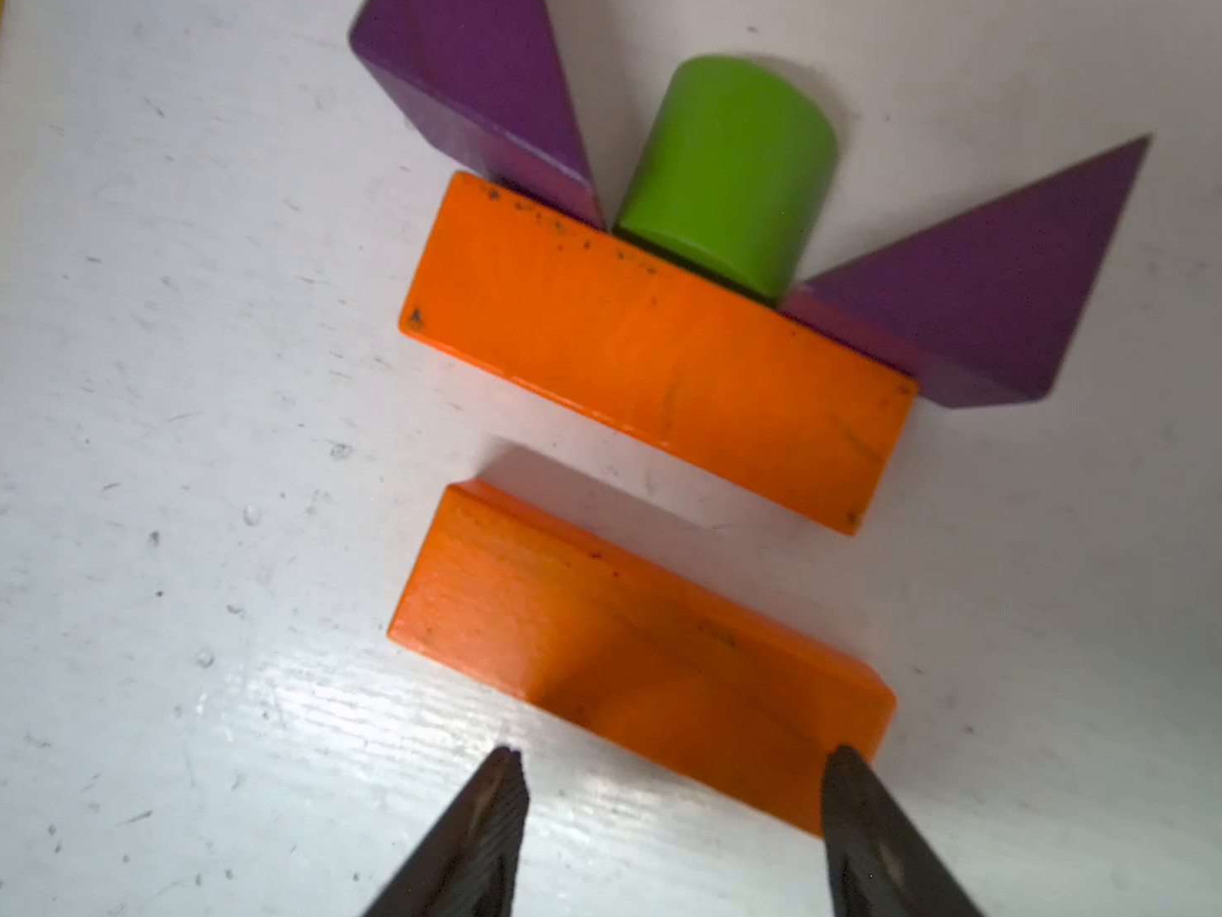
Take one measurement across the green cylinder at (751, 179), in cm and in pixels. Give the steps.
Real size ≈ 3.4 cm
Endpoints: (649, 137), (821, 209)
Size in pixels = sqrt((821 - 649)^2 + (209 - 137)^2) = 186 px
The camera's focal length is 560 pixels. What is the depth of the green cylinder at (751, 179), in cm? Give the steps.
Distance = focal length * real size / size in pixels = 560 * 3.4 / 186 = 10.2 cm
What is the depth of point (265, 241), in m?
0.112
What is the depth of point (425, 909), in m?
0.063
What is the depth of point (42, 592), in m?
0.113
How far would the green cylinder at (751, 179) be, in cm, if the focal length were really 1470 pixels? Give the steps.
Distance = focal length * real size / size in pixels = 1470 * 3.4 / 186 = 26.9 cm
